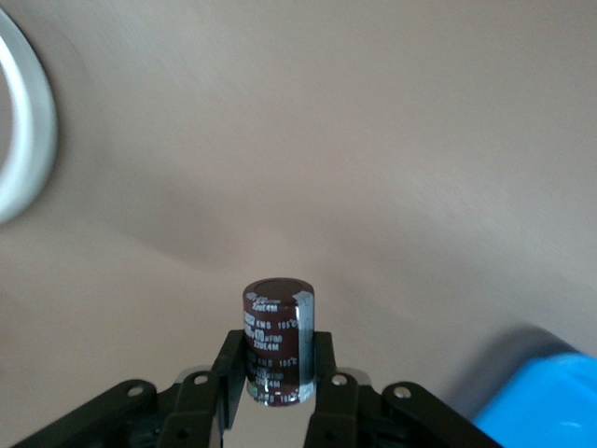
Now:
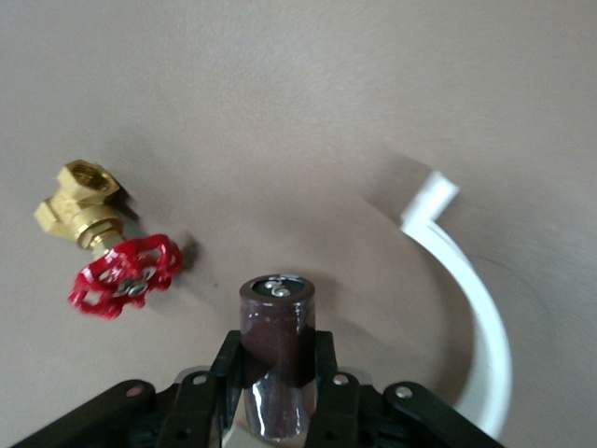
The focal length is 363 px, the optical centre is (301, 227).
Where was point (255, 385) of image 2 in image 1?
moved
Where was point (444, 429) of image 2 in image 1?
on the gripper
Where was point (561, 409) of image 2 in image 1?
[110, 129]
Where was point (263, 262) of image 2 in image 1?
out of view
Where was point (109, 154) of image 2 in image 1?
out of view
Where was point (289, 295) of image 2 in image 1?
moved
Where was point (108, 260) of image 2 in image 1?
out of view
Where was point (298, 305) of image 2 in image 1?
moved
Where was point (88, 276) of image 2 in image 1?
out of view
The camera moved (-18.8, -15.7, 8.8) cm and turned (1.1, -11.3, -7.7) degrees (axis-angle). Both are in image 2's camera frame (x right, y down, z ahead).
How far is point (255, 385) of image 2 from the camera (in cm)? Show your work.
In image 1: it moved, so can't triangulate
Depth by eye ≈ 14.4 cm
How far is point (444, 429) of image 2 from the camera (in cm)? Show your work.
In image 1: it moves with the camera, so can't triangulate
Depth by eye ≈ 9.3 cm
